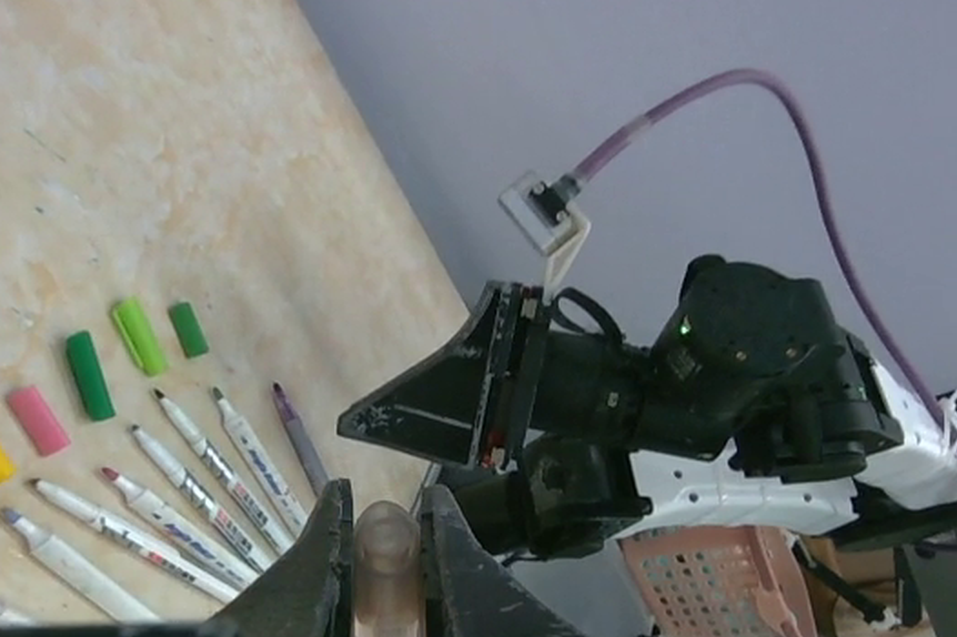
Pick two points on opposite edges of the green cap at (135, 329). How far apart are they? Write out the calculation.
Real span ≈ 3.9 cm
Edge pixels: (122, 303), (157, 373)
Span in the image = √((157 - 122)² + (373 - 303)²) = 78 px
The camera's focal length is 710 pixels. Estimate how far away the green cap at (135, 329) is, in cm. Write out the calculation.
Distance = focal length · real span / span in the image = 710 · 3.9 / 78 = 35.5 cm
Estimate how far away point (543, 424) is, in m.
0.386
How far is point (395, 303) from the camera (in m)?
0.626
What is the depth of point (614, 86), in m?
0.653
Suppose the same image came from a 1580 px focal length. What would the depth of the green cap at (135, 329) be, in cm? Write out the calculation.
Distance = focal length · real span / span in the image = 1580 · 3.9 / 78 = 79.0 cm
